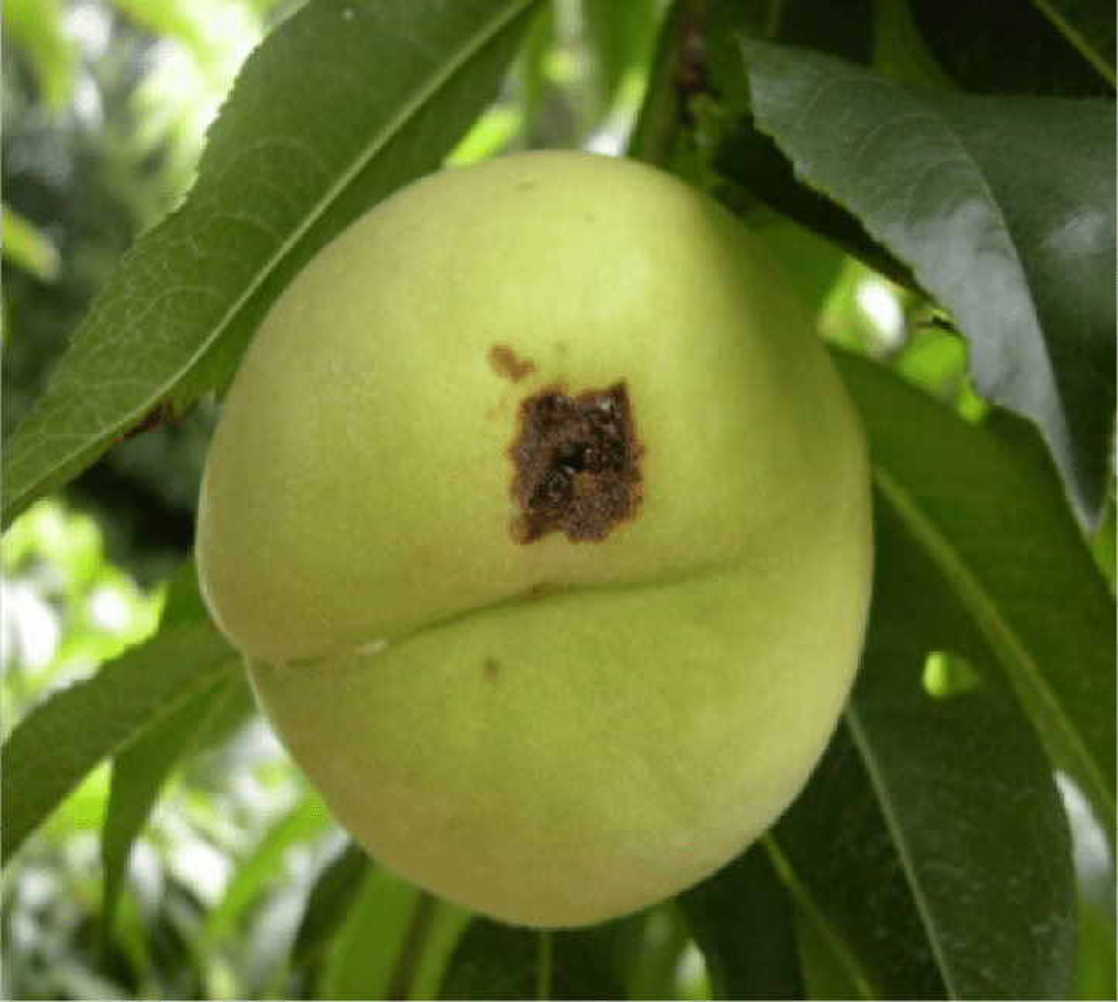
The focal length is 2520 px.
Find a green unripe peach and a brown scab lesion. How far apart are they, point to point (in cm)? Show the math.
Green unripe peach: pixel (544, 536), depth ~ 18.7 cm
Brown scab lesion: pixel (575, 465), depth ~ 18.6 cm
Gap across the image ~ 0.6 cm
Depth gap = 18.7 - 18.6 = 0.1 cm
Total distance = sqrt(gap across the image**2 + depth gap**2) = sqrt(0.6**2 + 0.1**2) = 0.6 cm
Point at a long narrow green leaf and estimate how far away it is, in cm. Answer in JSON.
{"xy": [976, 226], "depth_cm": 18.3}
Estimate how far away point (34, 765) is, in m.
0.244
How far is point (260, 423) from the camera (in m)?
0.194
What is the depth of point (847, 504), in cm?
20.1
